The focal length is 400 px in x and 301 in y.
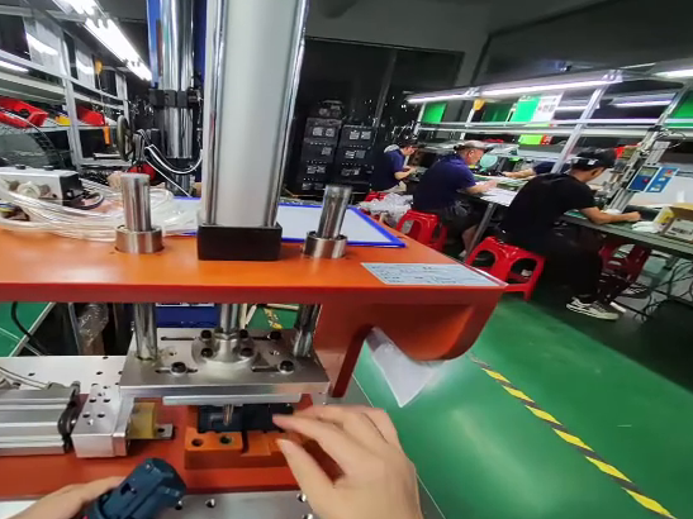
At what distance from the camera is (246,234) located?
0.757 feet

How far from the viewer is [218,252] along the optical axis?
230 millimetres

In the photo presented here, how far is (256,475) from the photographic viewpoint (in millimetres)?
302

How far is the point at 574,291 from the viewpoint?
3129 millimetres

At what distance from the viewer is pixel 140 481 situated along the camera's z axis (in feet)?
0.718

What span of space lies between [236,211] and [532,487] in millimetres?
1645

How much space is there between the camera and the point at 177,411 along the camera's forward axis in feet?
1.151

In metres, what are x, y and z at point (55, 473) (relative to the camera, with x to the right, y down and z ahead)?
(-0.238, 0.237, 0.266)

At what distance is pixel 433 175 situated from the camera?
3.452 metres

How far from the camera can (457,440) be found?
1.523 meters

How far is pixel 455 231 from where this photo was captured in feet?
11.986

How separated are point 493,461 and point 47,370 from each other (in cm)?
155.6

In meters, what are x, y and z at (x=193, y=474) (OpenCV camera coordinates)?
(-0.123, 0.237, 0.291)

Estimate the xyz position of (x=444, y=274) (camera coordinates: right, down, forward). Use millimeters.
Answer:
(56, 13, 262)
